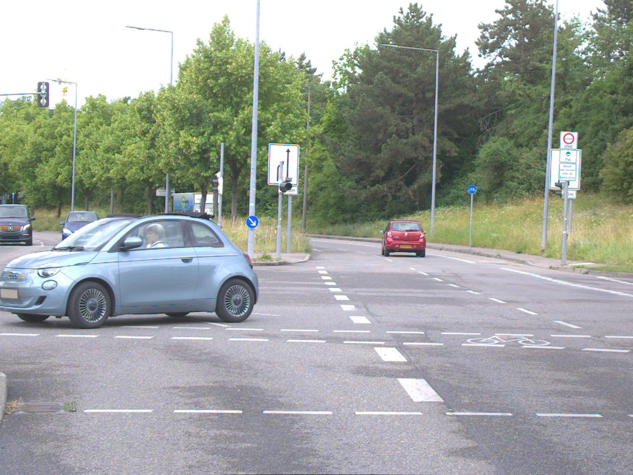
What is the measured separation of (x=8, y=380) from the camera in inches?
434

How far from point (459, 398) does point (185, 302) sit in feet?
25.2

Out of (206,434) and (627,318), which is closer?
(206,434)

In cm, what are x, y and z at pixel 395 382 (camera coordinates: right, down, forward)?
(71, 130, 1219)

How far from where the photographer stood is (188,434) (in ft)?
30.6

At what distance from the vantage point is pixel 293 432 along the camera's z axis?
9.45 m

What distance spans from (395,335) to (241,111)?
45.3m

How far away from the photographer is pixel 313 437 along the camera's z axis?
9.33 meters

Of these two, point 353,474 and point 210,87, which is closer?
point 353,474

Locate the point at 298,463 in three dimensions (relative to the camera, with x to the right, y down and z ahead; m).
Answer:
(-0.11, 1.38, 8.34)

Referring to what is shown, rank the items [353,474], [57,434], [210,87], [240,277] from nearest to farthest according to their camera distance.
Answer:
[353,474], [57,434], [240,277], [210,87]

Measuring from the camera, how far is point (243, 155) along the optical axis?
209 feet

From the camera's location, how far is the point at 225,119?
6179 cm

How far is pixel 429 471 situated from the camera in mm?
8090

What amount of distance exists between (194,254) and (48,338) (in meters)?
2.96

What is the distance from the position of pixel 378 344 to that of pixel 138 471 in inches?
325

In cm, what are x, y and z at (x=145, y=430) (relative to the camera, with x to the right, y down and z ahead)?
(-119, 134, 948)

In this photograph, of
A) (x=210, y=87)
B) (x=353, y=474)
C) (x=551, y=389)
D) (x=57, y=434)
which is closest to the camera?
(x=353, y=474)

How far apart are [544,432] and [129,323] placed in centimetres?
913

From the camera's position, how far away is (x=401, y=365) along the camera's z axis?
13725mm

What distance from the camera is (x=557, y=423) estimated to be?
32.7ft

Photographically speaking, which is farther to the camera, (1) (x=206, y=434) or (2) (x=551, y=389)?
(2) (x=551, y=389)

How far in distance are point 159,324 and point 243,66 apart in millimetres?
43911
